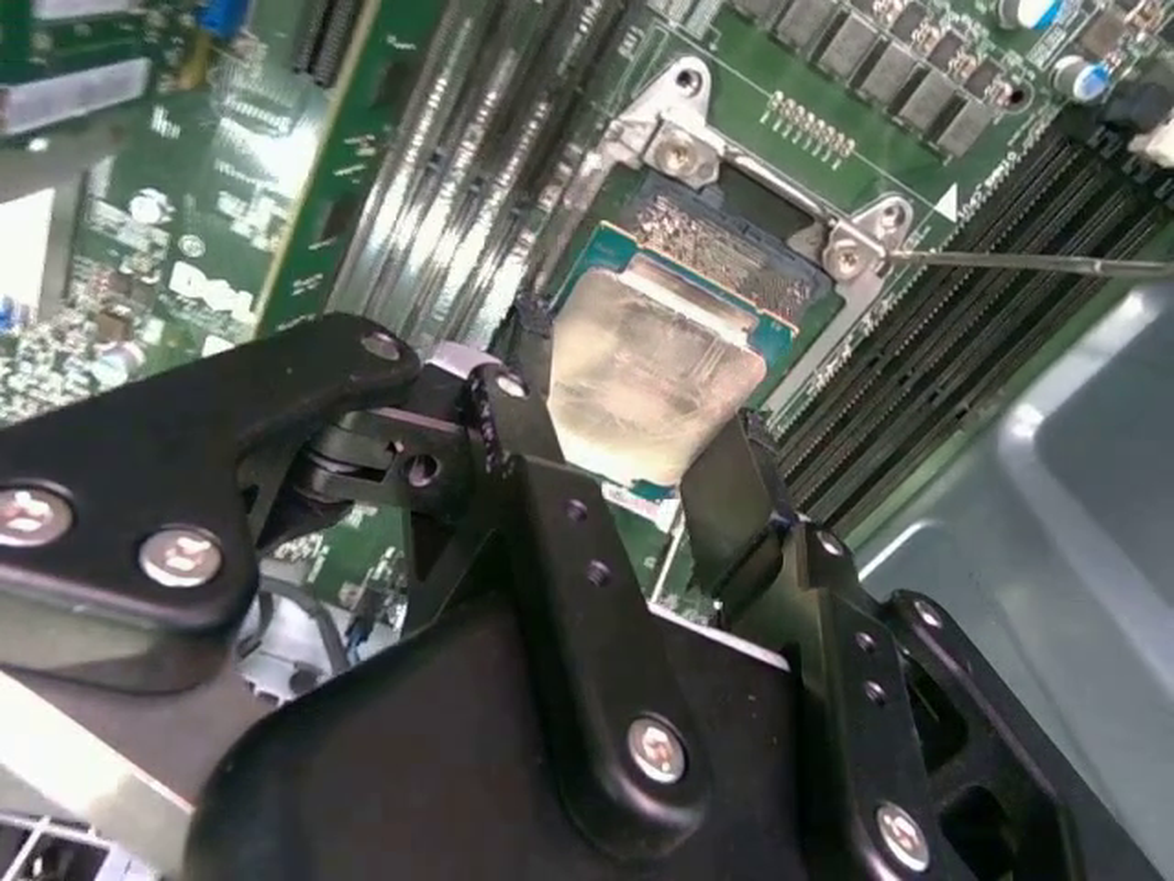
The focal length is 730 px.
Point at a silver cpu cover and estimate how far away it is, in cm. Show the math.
Pixel: (657, 366)
Edge pixels: (555, 332), (726, 421)
Span in the image = √((726 - 555)² + (421 - 332)²) = 193 px
True span ≈ 4.0 cm
Depth = focal length · true span / span in the image = 730 · 4.0 / 193 = 15.1 cm
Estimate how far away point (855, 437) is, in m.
0.197
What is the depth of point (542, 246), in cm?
16.8
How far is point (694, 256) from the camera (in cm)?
16.6
